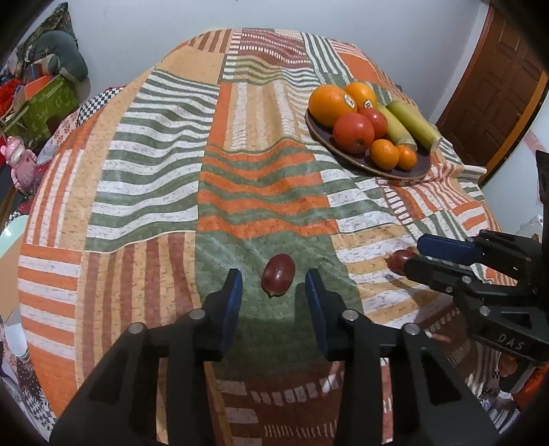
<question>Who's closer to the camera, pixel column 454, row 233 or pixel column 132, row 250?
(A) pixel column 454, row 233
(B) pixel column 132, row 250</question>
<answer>(B)</answer>
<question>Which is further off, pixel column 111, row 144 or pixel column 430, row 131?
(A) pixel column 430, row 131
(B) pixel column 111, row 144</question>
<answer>(A)</answer>
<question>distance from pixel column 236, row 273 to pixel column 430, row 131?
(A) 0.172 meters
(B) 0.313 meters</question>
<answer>(B)</answer>
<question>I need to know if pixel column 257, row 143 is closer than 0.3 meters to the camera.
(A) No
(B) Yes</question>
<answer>(B)</answer>
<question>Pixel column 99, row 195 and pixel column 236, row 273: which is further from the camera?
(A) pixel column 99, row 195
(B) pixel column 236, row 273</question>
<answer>(A)</answer>
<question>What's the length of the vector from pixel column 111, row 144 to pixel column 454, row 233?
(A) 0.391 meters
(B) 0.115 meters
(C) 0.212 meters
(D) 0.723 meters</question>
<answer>(A)</answer>
